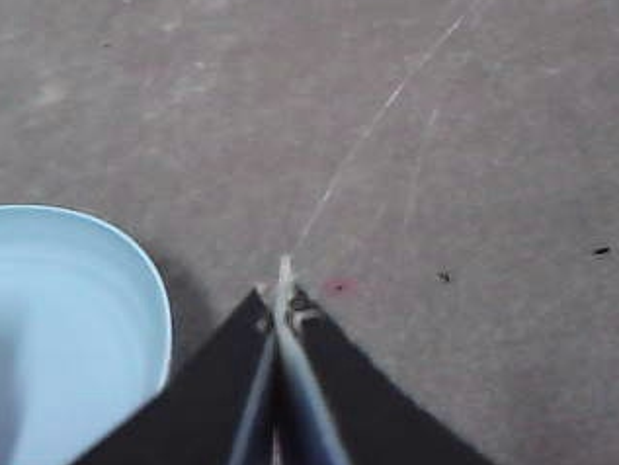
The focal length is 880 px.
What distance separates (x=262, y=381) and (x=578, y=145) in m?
0.27

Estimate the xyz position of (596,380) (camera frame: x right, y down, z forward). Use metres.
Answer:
(0.083, 0.042, 0.266)

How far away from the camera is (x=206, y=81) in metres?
0.46

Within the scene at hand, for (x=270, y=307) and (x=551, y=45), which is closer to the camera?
(x=270, y=307)

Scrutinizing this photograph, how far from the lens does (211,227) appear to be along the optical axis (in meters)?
0.36

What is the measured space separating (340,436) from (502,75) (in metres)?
0.33

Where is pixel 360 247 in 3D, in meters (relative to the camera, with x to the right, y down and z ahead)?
(0.019, 0.005, 0.330)

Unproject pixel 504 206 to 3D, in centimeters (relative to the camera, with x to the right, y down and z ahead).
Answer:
(7.3, -1.0, 33.1)

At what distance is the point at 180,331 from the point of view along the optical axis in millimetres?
317

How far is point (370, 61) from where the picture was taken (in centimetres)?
43.4

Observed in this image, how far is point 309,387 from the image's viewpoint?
99 mm

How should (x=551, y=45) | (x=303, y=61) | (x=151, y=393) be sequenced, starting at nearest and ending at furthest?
(x=151, y=393)
(x=551, y=45)
(x=303, y=61)

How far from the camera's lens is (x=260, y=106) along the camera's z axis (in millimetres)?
422

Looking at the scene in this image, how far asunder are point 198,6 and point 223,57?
76mm

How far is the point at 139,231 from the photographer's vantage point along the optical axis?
0.36 metres

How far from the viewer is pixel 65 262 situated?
34.2cm

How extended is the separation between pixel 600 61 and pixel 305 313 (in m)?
0.31

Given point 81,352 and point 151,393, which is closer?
point 151,393

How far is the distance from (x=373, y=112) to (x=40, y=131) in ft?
0.57

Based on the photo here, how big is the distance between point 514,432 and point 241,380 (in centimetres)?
17.6

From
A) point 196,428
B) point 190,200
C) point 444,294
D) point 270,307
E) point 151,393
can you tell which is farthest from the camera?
point 190,200

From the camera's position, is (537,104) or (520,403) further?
(537,104)

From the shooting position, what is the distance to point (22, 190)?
1.340ft
